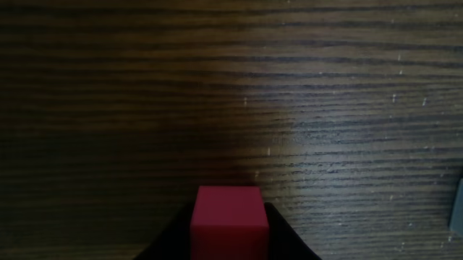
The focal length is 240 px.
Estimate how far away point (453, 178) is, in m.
0.103
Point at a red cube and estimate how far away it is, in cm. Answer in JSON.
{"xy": [228, 227], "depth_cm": 7.3}
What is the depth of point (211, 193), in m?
0.093
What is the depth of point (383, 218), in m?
0.107
